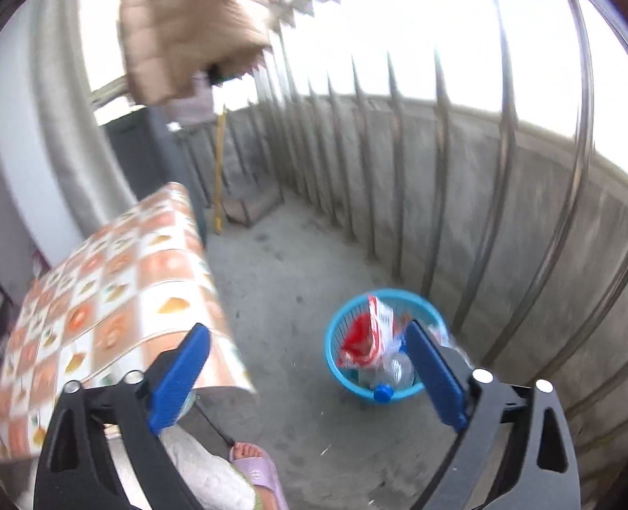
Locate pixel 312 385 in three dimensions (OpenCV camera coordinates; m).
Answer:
(-0.003, 0.402, 0.710)

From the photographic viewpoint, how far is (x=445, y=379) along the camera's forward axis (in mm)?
69

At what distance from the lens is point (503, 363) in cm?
59.5

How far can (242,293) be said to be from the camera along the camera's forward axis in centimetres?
108.2

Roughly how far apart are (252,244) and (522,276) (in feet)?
4.086

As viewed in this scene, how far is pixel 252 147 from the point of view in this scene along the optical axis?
1.697 meters

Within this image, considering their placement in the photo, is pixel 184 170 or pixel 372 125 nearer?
pixel 372 125

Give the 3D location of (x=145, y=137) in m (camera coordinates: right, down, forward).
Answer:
(-0.745, -0.525, 0.853)

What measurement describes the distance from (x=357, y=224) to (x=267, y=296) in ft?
1.709

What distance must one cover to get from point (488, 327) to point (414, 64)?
84.2 centimetres

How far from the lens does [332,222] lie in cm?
137.0

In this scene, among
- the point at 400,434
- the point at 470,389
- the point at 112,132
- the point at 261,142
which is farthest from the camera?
the point at 261,142

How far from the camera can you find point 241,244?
138.1cm

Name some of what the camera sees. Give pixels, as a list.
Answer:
- blue cap (383, 392)
- lilac slipper (263, 476)
- pale fleecy trouser leg (210, 476)

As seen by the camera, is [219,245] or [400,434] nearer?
[400,434]

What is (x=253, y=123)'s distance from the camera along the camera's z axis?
5.297ft

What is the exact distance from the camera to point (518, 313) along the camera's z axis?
21.65 inches

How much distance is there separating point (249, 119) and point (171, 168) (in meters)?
0.844
